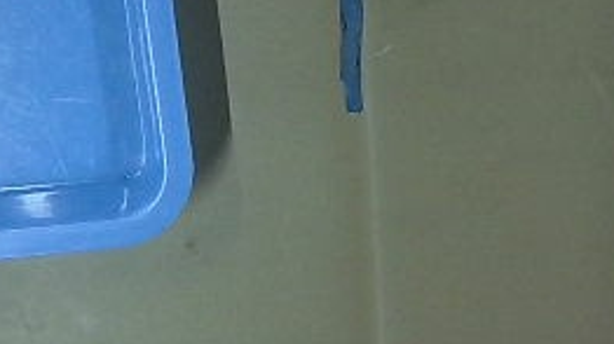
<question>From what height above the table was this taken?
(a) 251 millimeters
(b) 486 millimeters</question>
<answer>b</answer>
